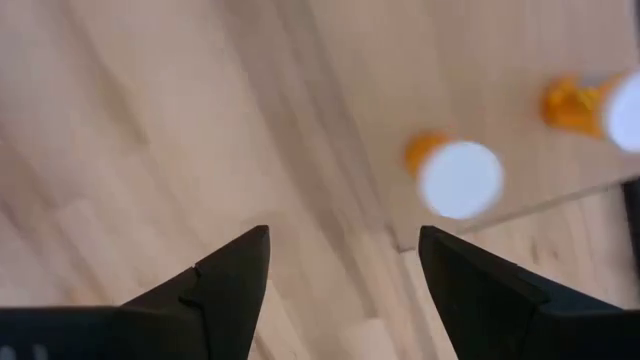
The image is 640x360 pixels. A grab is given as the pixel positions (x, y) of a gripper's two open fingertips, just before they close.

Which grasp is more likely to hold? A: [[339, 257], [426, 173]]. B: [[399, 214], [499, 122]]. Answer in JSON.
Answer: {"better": "B", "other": "finger_hits_object"}

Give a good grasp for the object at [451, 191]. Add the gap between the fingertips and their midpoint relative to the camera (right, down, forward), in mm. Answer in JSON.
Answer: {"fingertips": [[409, 204], [483, 128]], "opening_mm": 65, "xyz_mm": [82, -9, 209]}

